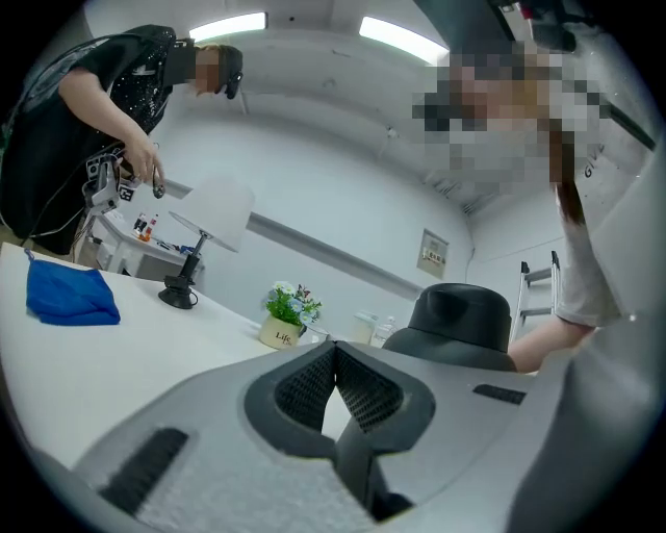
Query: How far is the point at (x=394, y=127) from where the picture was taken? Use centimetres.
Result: Approx. 158.7 centimetres.
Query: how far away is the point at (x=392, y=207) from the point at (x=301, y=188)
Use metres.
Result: Approx. 1.161 metres.
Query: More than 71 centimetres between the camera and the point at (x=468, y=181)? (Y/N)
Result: Y.
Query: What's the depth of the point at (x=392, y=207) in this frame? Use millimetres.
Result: Approx. 1878 millimetres.
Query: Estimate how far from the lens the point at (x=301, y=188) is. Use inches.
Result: Approx. 67.8 inches.
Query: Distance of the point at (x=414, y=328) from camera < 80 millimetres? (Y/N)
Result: N.
